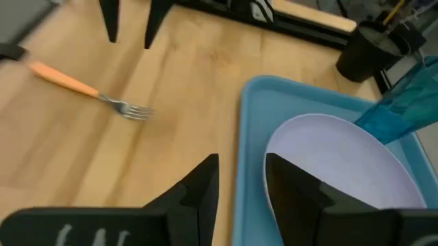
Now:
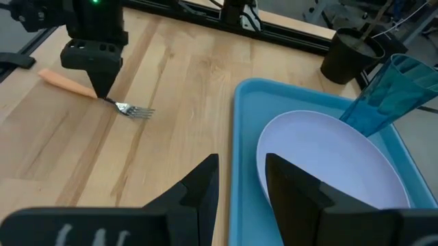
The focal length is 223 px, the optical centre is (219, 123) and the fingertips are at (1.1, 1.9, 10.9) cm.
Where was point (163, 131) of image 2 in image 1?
[164, 133]
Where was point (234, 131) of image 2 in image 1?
[241, 135]
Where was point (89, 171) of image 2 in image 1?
[82, 176]
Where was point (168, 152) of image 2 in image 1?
[168, 155]
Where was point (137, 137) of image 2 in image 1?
[136, 140]
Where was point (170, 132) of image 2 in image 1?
[172, 134]
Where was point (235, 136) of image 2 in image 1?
[241, 140]
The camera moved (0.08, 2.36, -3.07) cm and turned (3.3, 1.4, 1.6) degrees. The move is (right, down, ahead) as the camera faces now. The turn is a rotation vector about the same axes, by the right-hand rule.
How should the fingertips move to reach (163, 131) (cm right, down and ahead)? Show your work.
Match in image 1: (164, 133)
Lens distortion: small
With the camera's turn undone = (164, 133) rotated by (-3.3, -1.4, -1.6) degrees = (158, 148)
Parallax in y = 148 - 131 = 17 px
Pixels from centre = 148 - 123 = 25 px
Depth = (focal length × move down - pixels from centre × move ahead) / parallax = (223 × 2.36 - 25 × (-3.07)) / 17 = (526.28 - (-76.75)) / 17 = 603.03 / 17 = 35.5 cm
Right of the camera = (x - centre x) × depth / focal length = (163 - 219) × 35.5 / 223 = -8.9 cm
Down from the camera = (y - centre y) × depth / focal length = (131 - 123) × 35.5 / 223 = 1.3 cm
Offset = (right, down, depth) - fingertips = (-8.9, 1.3, 35.5) - (1.1, 1.9, 10.9) = (-10.0, -0.6, 24.6) cm
Between the fingers? no
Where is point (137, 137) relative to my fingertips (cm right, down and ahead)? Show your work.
Match in image 1: (136, 140)
Lens distortion: small
With the camera's turn undone = (136, 140) rotated by (-3.3, -1.4, -1.6) degrees = (130, 156)
Parallax in y = 156 - 137 = 19 px
Pixels from centre = 156 - 123 = 33 px
Depth = (focal length × move down - pixels from centre × move ahead) / parallax = (223 × 2.36 - 33 × (-3.07)) / 19 = (526.28 - (-101.31)) / 19 = 627.59 / 19 = 33.0 cm
Right of the camera = (x - centre x) × depth / focal length = (137 - 219) × 33.0 / 223 = -12.1 cm
Down from the camera = (y - centre y) × depth / focal length = (137 - 123) × 33.0 / 223 = 2.1 cm
Offset = (right, down, depth) - fingertips = (-12.1, 2.1, 33.0) - (1.1, 1.9, 10.9) = (-13.2, 0.2, 22.1) cm
Between the fingers? no
